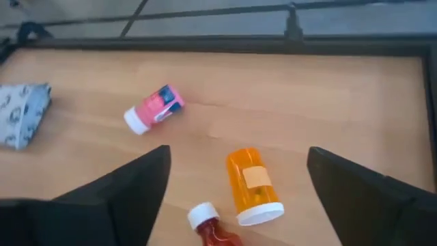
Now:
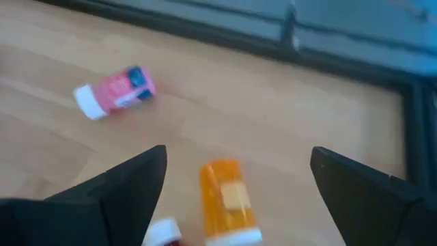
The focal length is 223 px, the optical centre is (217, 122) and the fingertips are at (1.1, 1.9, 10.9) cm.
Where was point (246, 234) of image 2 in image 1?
[268, 207]
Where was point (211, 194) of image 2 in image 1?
[237, 179]
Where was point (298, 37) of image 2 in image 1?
[301, 27]
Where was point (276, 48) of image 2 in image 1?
[281, 43]
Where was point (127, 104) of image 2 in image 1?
[162, 117]
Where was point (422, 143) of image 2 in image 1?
out of view
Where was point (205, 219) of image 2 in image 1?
[235, 200]
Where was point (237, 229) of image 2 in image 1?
[262, 204]
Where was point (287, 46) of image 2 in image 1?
[291, 39]
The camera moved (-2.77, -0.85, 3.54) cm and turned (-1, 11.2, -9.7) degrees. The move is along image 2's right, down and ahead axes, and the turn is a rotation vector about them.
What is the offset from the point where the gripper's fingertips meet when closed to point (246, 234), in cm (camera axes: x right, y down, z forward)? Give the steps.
Match in image 1: (268, 207)
Lens distortion: small
With the camera's turn undone = (268, 207) rotated by (1, -11.2, 9.7) degrees = (209, 205)
Shift in x = 209 - 246 = -37 px
Pixels from centre = 209 - 217 = -8 px
Depth = (focal length · move right - pixels from centre · move ahead) / shift = (223 · (-2.77) - (-8) · 3.54) / (-37) = (-617.71 - (-28.32)) / (-37) = -589.39 / (-37) = 15.9 cm
Right of the camera = (x - centre x) · depth / focal length = (246 - 217) · 15.9 / 223 = 2.1 cm
Down from the camera = (y - centre y) · depth / focal length = (234 - 122) · 15.9 / 223 = 8.0 cm
Offset = (right, down, depth) - fingertips = (2.1, 8.0, 15.9) - (1.1, 1.9, 10.9) = (1.0, 6.1, 5.0) cm
Is that point where the fingertips would close? no
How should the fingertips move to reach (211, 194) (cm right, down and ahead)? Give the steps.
Match in image 1: (237, 179)
Lens distortion: small
With the camera's turn undone = (237, 179) rotated by (1, -11.2, 9.7) degrees = (184, 174)
Shift in x = 184 - 211 = -27 px
Pixels from centre = 184 - 217 = -33 px
Depth = (focal length · move right - pixels from centre · move ahead) / shift = (223 · (-2.77) - (-33) · 3.54) / (-27) = (-617.71 - (-116.82)) / (-27) = -500.89 / (-27) = 18.6 cm
Right of the camera = (x - centre x) · depth / focal length = (211 - 217) · 18.6 / 223 = -0.5 cm
Down from the camera = (y - centre y) · depth / focal length = (194 - 122) · 18.6 / 223 = 6.0 cm
Offset = (right, down, depth) - fingertips = (-0.5, 6.0, 18.6) - (1.1, 1.9, 10.9) = (-1.6, 4.1, 7.7) cm
Is that point where the fingertips would close? no
